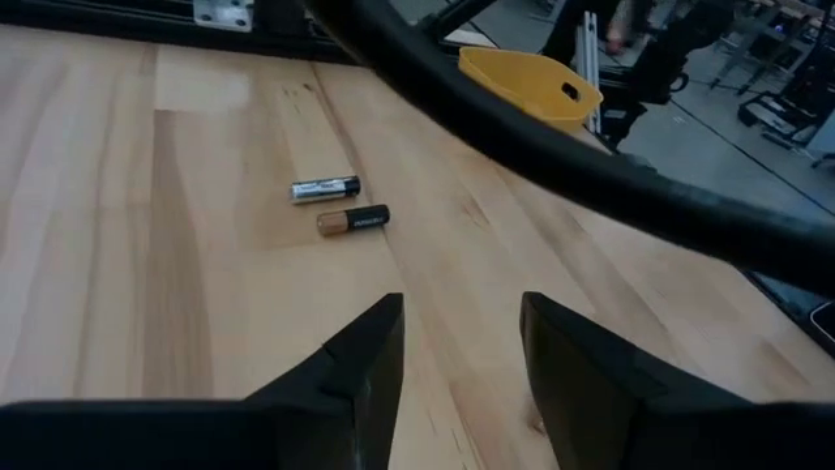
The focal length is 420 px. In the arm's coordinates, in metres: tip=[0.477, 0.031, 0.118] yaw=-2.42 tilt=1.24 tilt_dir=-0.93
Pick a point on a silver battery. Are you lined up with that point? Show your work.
Silver battery: pixel (332, 188)
Going straight down, the gripper lands: below the picture
Offset right in the picture ~ -0.051 m
Offset up in the picture ~ 0.173 m
Picture right, in the arm's axes = (cos(yaw), sin(yaw)) = (cos(-2.42), sin(-2.42)) = (-0.751, -0.661)
Picture up, in the arm's axes = (-sin(yaw), cos(yaw)) = (0.661, -0.751)
Move = offset right * picture right + offset up * picture up = -0.051 * (-0.751, -0.661) + 0.173 * (0.661, -0.751) = (0.153, -0.096) m
New position = tip + move = (0.477, 0.031) + (0.153, -0.096) = (0.630, -0.065) m
Distance to move = sqrt(0.153**2 + (-0.096)**2) = 0.181 m
Lined up (within 0.02 m)? 0.181 >= 0.02, so no
